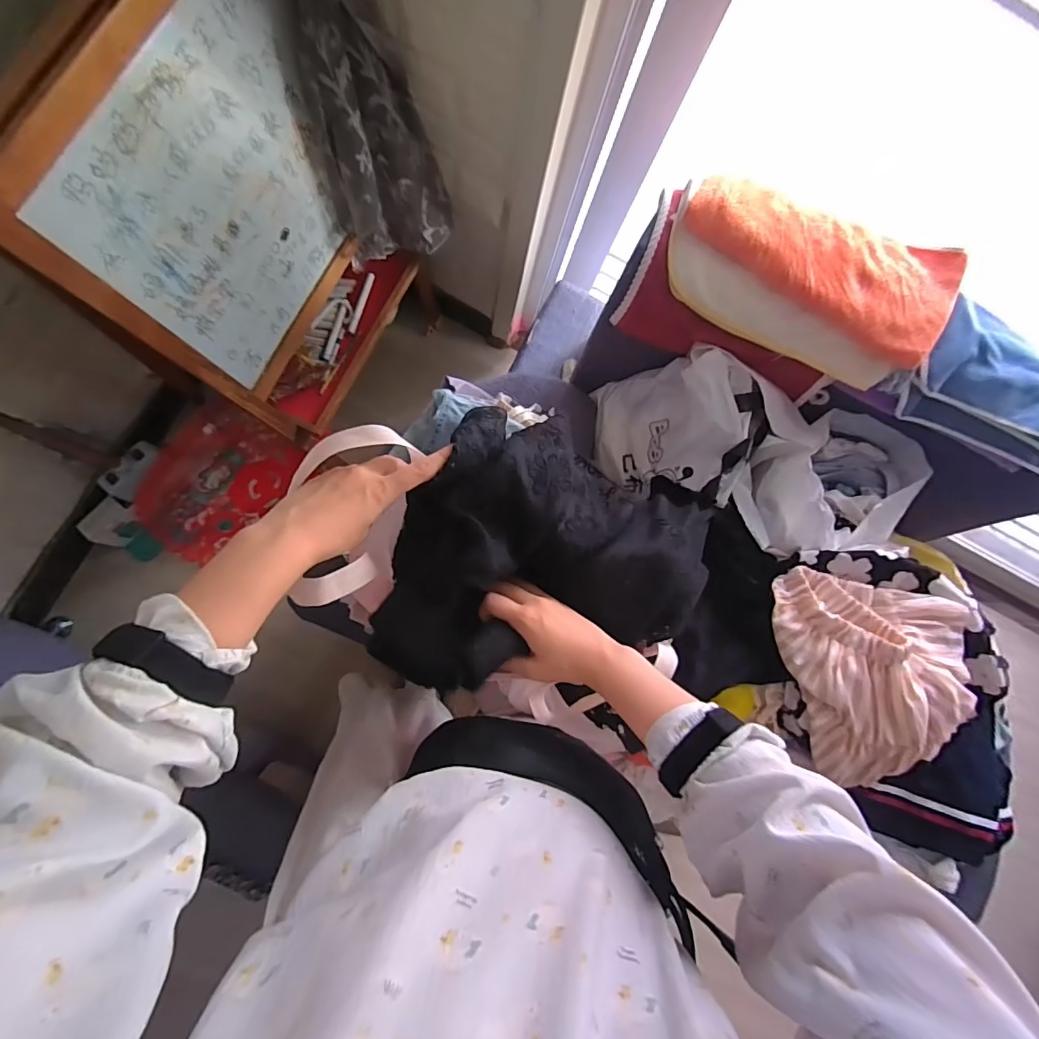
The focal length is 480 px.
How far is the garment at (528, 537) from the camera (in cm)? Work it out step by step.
Opposite edges: (394, 548), (704, 548)
True size ≈ 30.1 cm
Size in pixels = 704 - 394 = 310 px
Distance from the camera = focal length × true size / size in pixels = 480 × 30.1 / 310 = 46.6 cm
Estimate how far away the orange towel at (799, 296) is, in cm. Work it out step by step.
Opposite edges: (670, 238), (944, 331)
True size ≈ 39.9 cm
Size in pixels = √((944 - 670)² + (331 - 238)²) = 289 px
Distance from the camera = focal length × true size / size in pixels = 480 × 39.9 / 289 = 66.3 cm
